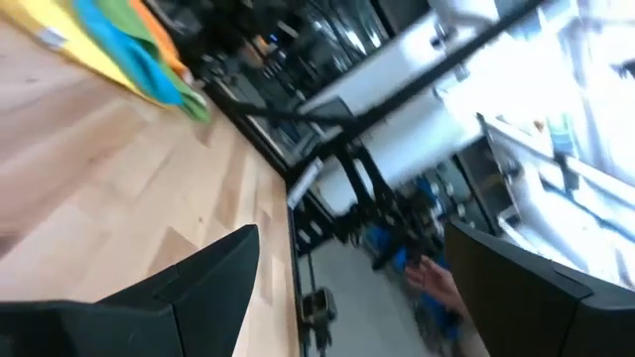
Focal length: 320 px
sideways offset the white tag at <52, 38> vs gripper
1: right 29 cm 2: left 29 cm
2
Along the approach axis, how far is the white tag at <52, 38> ahead of the jaws?
1: 13 cm 2: 27 cm
2
In the gripper's own coordinates, how far up or down is the white tag at <52, 38> from its approach axis?
1: up 8 cm 2: down 8 cm
1
